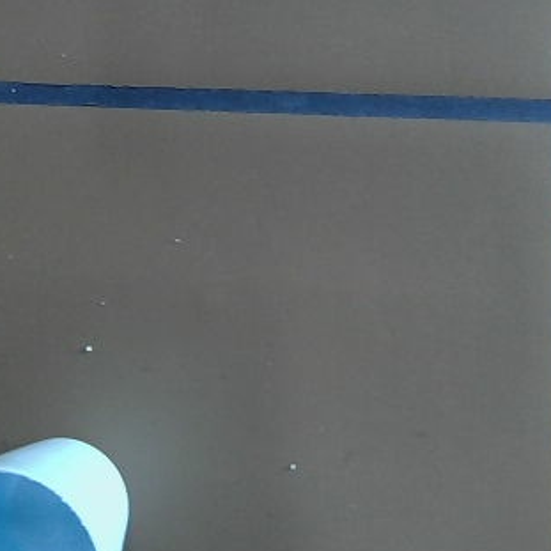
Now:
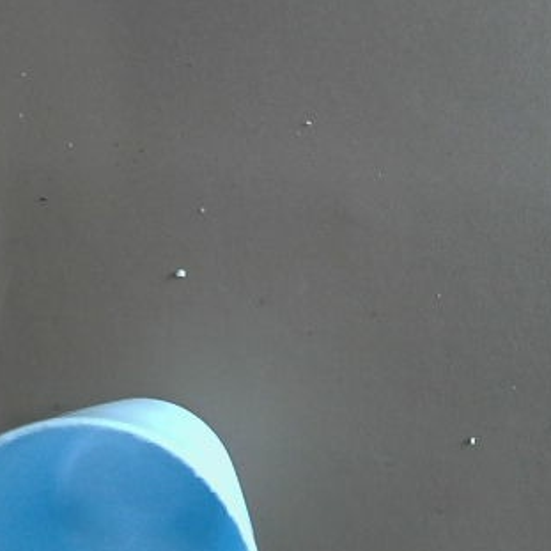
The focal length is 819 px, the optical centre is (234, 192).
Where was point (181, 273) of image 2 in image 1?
[89, 348]
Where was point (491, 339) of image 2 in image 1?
[305, 393]
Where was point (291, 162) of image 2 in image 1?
[165, 268]
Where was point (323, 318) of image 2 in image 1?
[187, 379]
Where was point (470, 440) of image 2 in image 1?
[291, 465]
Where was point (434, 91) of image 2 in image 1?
[266, 216]
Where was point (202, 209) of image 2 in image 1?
[103, 302]
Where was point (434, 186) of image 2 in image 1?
[266, 285]
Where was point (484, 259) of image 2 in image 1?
[300, 337]
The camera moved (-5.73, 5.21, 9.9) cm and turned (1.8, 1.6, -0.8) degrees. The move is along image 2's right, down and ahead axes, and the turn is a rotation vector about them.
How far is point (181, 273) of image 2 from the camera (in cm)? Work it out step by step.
In image 1: (89, 348)
Lens distortion: small
With the camera's turn undone = (89, 348) rotated by (-1.8, -1.6, 0.8) degrees = (62, 374)
Disparity in x = 62 - 181 = -119 px
Pixels from centre = 62 - 234 = -172 px
Depth = (focal length × move right - pixels from centre × move ahead) / disparity = (819 × (-5.73) - (-172) × 9.9) / (-119) = (-4692.87 - (-1702.8)) / (-119) = -2990.07 / (-119) = 25.1 cm
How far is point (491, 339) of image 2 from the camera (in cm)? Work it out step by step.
In image 1: (305, 393)
Lens distortion: small
With the camera's turn undone = (305, 393) rotated by (-1.8, -1.6, 0.8) degrees = (279, 421)
Disparity in x = 279 - 491 = -212 px
Pixels from centre = 279 - 234 = 45 px
Depth = (focal length × move right - pixels from centre × move ahead) / disparity = (819 × (-5.73) - 45 × 9.9) / (-212) = (-4692.87 - 445.5) / (-212) = -5138.37 / (-212) = 24.2 cm
